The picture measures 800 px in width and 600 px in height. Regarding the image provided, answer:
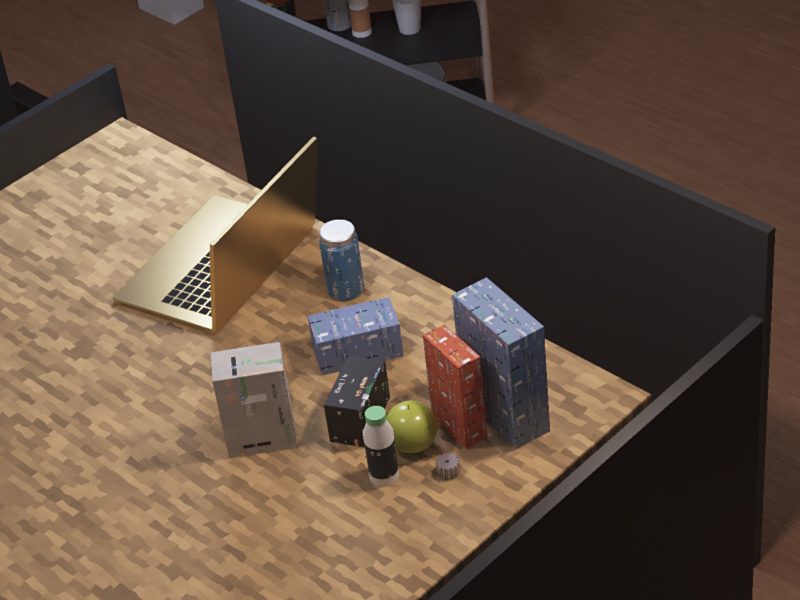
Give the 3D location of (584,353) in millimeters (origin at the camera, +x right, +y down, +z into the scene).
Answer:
(342, 99, 3401)

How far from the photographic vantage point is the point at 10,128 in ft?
11.075

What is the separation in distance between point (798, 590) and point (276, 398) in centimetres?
114.6

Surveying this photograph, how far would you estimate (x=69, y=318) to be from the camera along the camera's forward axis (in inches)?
122.37

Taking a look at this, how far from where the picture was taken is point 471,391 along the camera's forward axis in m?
2.713

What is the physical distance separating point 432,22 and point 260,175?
0.836 metres

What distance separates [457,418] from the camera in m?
2.754

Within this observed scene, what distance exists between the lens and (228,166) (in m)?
4.529

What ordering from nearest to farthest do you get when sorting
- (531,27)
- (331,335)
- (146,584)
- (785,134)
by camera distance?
(146,584) → (331,335) → (785,134) → (531,27)

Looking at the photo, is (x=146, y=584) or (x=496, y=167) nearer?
(x=146, y=584)

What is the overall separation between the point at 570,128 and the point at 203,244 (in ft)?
5.068

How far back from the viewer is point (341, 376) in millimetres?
2811

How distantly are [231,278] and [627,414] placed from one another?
2.257ft

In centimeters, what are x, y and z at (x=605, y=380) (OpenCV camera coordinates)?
(32.1, 12.6, 286.3)

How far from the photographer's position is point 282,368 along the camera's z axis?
2.714 m

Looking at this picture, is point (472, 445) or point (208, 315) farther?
point (208, 315)

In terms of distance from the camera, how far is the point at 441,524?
2.662m
